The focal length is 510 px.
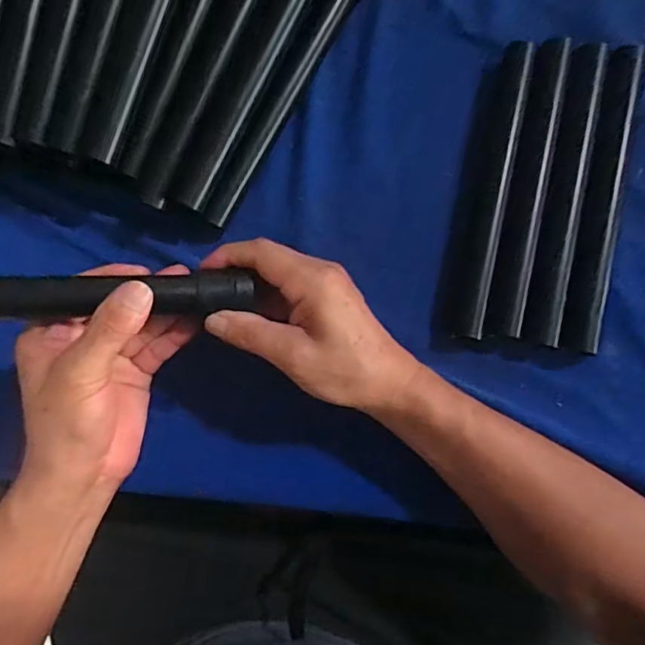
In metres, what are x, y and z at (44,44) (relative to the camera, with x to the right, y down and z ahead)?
(-0.198, -0.198, 0.361)

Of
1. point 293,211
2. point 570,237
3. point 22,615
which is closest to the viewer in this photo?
point 22,615

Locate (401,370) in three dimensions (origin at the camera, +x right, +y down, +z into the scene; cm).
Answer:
(4.8, 2.9, 30.6)

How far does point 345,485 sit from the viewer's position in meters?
0.38

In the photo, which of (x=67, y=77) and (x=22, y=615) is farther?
(x=67, y=77)

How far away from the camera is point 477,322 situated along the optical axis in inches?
13.89

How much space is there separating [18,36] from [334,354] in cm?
32.4

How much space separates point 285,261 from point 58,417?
0.501 ft

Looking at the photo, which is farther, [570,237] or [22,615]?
[570,237]

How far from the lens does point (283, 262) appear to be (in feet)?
0.98

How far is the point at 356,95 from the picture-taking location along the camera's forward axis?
394 mm

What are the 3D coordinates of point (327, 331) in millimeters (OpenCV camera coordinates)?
(3, 5, 292)

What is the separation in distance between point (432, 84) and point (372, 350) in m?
0.23

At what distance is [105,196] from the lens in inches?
15.46

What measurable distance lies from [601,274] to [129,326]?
0.30m

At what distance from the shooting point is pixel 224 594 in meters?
0.46

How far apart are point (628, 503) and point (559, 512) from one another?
41 millimetres

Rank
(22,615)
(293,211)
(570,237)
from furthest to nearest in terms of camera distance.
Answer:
(293,211) > (570,237) > (22,615)

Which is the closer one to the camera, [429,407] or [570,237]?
[429,407]

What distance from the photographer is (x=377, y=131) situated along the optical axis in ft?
1.29

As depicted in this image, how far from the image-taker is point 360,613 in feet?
1.37

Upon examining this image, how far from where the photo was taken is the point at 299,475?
0.40 metres

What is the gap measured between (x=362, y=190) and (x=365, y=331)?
0.446ft
